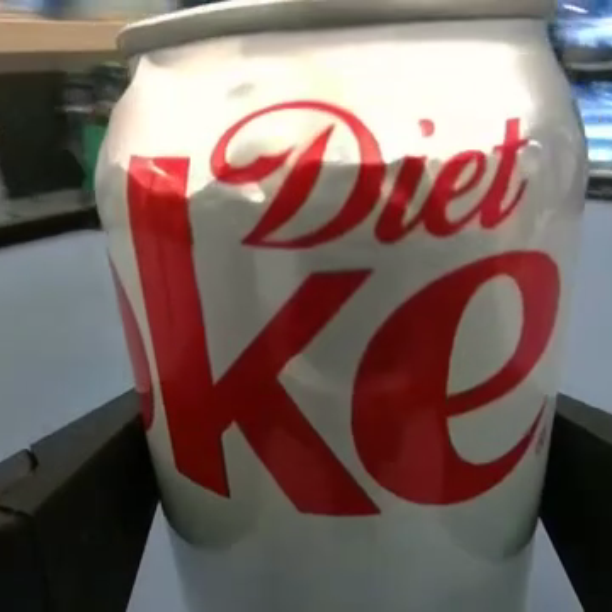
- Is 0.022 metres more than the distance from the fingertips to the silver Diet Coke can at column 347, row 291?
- No.
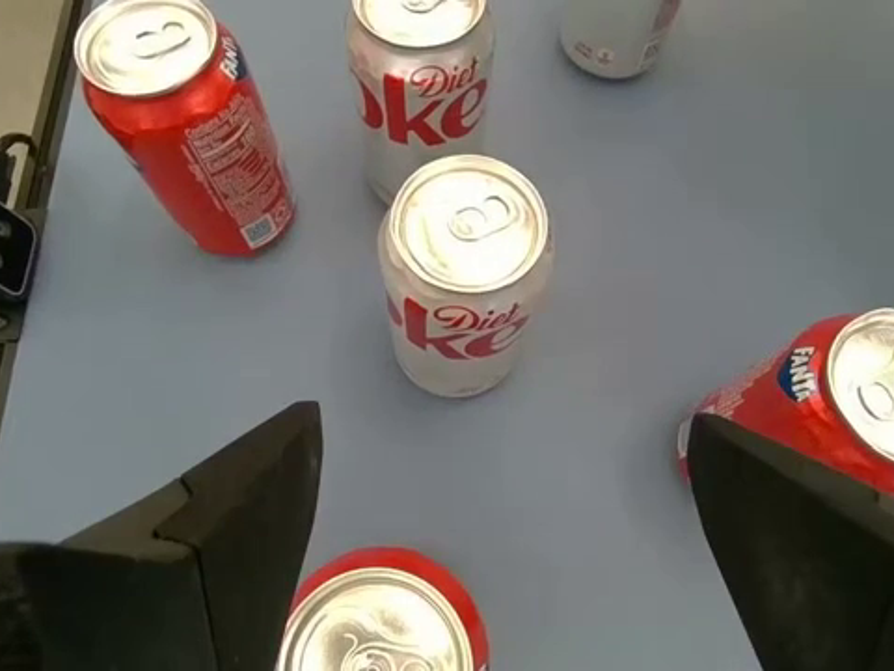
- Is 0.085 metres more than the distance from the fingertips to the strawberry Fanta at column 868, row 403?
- No.
